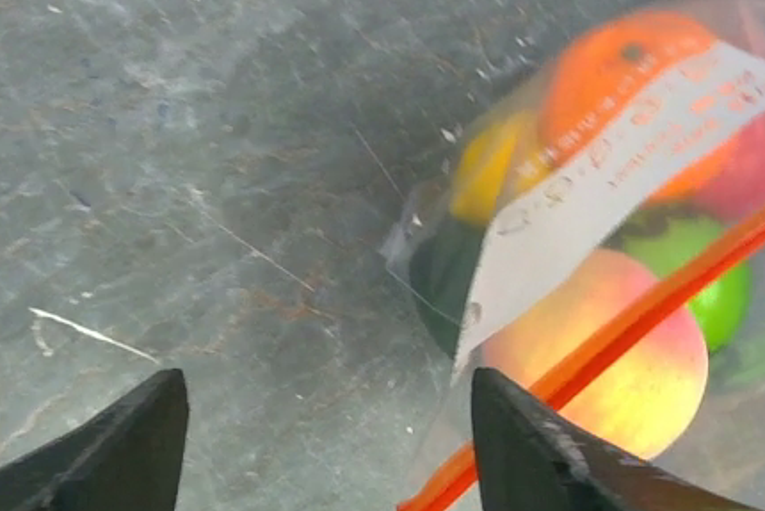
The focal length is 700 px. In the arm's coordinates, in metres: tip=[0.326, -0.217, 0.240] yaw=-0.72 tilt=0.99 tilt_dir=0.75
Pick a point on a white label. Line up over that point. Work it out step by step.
White label: pixel (703, 100)
Where the gripper would land: (267, 374)
Gap right in the picture ≈ 0.112 m
Gap up in the picture ≈ 0.078 m
Picture right, in the arm's axes = (cos(yaw), sin(yaw)) = (cos(-0.72), sin(-0.72)) = (0.752, -0.659)
Picture up, in the arm's axes = (-sin(yaw), cos(yaw)) = (0.659, 0.752)
Move = gap right × picture right + gap up × picture up = 0.112 × (0.752, -0.659) + 0.078 × (0.659, 0.752) = (0.136, -0.015) m
Goal = tip + move = (0.326, -0.217) + (0.136, -0.015) = (0.462, -0.232) m
Length of the move = √(0.136² + (-0.015)²) = 0.137 m
Lined up before moving (within 0.02 m)? 0.137 ≥ 0.02, so no
